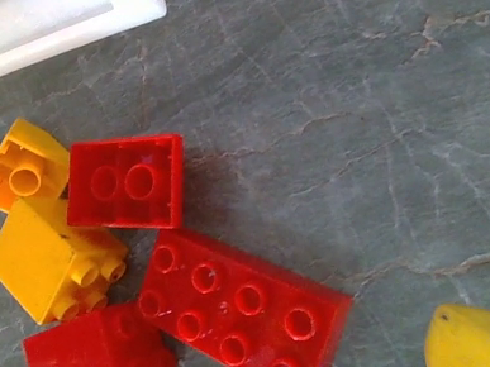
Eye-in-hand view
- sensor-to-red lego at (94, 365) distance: 16.3cm
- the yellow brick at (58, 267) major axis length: 4.9cm
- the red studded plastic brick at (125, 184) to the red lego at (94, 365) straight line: 6.1cm
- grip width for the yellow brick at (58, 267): 3.4cm
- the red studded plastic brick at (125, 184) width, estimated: 3.1cm
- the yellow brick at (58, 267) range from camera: 17.6cm
